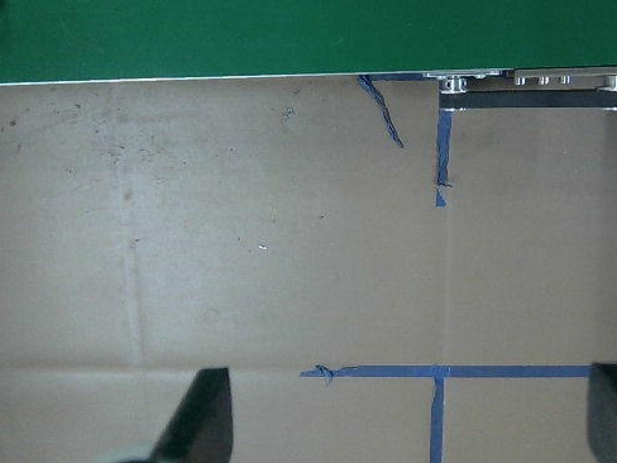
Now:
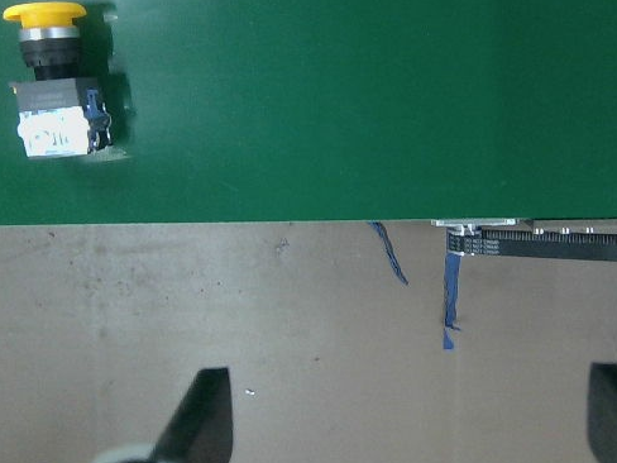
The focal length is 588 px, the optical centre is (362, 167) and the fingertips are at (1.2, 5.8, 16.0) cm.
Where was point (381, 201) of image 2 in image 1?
[370, 53]
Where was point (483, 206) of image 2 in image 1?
[468, 57]
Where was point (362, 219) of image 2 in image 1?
[354, 72]
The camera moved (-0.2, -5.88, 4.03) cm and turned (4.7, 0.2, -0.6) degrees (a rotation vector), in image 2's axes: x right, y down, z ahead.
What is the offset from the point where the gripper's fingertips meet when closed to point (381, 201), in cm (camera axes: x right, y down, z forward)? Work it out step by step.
In image 1: (370, 53)
Lens distortion: small
Without the rotation = (370, 53) rotated by (-4.7, -0.2, 0.6) degrees = (369, 102)
Shift in y = 102 - 201 = -99 px
Pixels from centre = 102 - 167 = -65 px
Depth = (focal length * move down - pixels from centre * move ahead) / shift = (588 * (-5.88) - (-65) * 4.03) / (-99) = (-3457.44 - (-261.95)) / (-99) = -3195.49 / (-99) = 32.3 cm
Right of the camera = (x - centre x) * depth / focal length = (381 - 362) * 32.3 / 588 = 1.0 cm
Down from the camera = (y - centre y) * depth / focal length = (201 - 167) * 32.3 / 588 = 1.9 cm
From the fingertips = (right, down, depth) - fingertips = (1.0, 1.9, 32.3) - (1.2, 5.8, 16.0) = (-0.2, -3.9, 16.3) cm
Is that point where the fingertips would close? no
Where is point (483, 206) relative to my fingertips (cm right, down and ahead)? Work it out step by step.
In image 1: (468, 57)
Lens distortion: small
Without the rotation = (468, 57) rotated by (-4.7, -0.2, 0.6) degrees = (466, 107)
Shift in y = 107 - 206 = -99 px
Pixels from centre = 107 - 167 = -60 px
Depth = (focal length * move down - pixels from centre * move ahead) / shift = (588 * (-5.88) - (-60) * 4.03) / (-99) = (-3457.44 - (-241.8)) / (-99) = -3215.64 / (-99) = 32.5 cm
Right of the camera = (x - centre x) * depth / focal length = (483 - 362) * 32.5 / 588 = 6.7 cm
Down from the camera = (y - centre y) * depth / focal length = (206 - 167) * 32.5 / 588 = 2.2 cm
From the fingertips = (right, down, depth) - fingertips = (6.7, 2.2, 32.5) - (1.2, 5.8, 16.0) = (5.5, -3.6, 16.5) cm
Is that point where the fingertips would close? no
